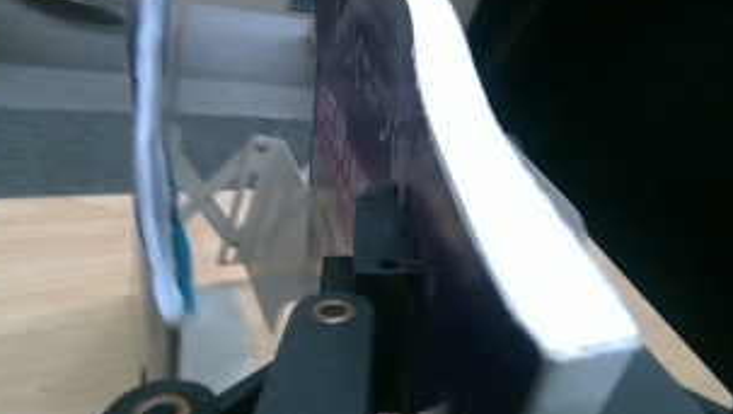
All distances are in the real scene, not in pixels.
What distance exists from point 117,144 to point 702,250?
1549 millimetres

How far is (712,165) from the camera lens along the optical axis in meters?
1.255

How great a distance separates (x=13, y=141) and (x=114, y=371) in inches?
48.45

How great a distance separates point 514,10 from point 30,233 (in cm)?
142.6

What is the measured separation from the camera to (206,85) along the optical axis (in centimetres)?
180.3

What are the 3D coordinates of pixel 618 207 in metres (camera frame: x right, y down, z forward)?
(0.716, 0.000, 1.491)

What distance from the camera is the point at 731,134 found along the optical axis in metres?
1.216

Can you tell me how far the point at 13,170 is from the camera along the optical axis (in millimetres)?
1260

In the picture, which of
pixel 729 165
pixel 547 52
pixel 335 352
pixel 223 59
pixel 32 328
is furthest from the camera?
pixel 223 59

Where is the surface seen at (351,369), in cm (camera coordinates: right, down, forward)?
(-0.2, 1.9, 6.3)

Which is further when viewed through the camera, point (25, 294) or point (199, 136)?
point (199, 136)

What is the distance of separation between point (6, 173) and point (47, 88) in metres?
0.378

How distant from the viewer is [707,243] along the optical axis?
1270 mm

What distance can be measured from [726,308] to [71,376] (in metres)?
1.380

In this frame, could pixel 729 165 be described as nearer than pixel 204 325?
No

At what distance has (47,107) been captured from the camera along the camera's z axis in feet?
4.764

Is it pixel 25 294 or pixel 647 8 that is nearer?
pixel 25 294

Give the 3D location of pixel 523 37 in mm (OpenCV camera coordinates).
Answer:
(461, -497, 1528)

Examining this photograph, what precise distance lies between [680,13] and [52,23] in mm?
1912

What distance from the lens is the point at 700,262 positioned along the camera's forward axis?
4.226 feet

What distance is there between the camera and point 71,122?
1443 millimetres

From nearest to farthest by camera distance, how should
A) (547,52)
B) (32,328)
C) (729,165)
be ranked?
1. (32,328)
2. (729,165)
3. (547,52)

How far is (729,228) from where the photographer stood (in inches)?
48.24
